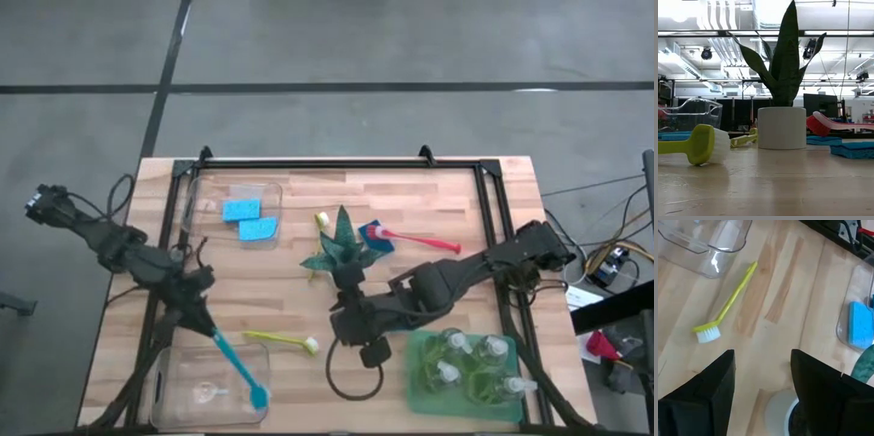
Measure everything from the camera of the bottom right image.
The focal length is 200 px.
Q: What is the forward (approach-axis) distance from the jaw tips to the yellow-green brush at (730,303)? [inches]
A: about 9.9 in
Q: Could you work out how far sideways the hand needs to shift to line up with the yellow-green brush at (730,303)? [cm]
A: left by 4.4 cm
